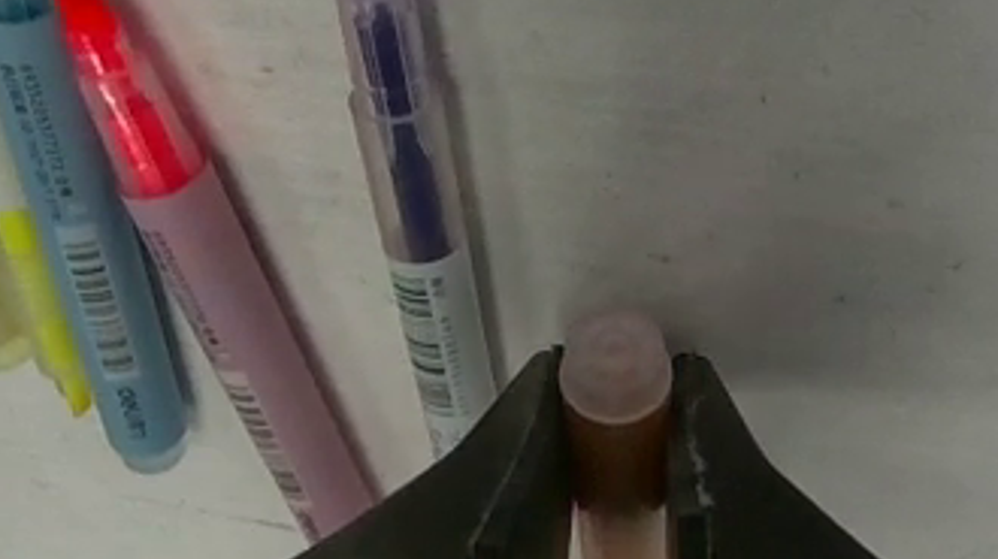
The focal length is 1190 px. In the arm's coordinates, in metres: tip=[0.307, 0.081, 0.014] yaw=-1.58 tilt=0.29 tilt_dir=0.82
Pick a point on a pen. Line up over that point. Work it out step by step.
Pen: at (618, 370)
Spot straight below the gripper: (622, 384)
Error right in the picture ≈ 0.003 m
Error up in the picture ≈ 0.015 m
Picture right, in the arm's axes = (cos(yaw), sin(yaw)) = (cos(-1.58), sin(-1.58)) = (-0.009, -1.000)
Picture up, in the arm's axes = (-sin(yaw), cos(yaw)) = (1.000, -0.009)
Move = error right × picture right + error up × picture up = 0.003 × (-0.009, -1.000) + 0.015 × (1.000, -0.009) = (0.015, -0.003) m
Goal = tip + move = (0.307, 0.081) + (0.015, -0.003) = (0.322, 0.078) m
Distance to move = √(0.015² + (-0.003)²) = 0.015 m
Lined up to begin with (within 0.02 m)? 0.015 < 0.02, so yes
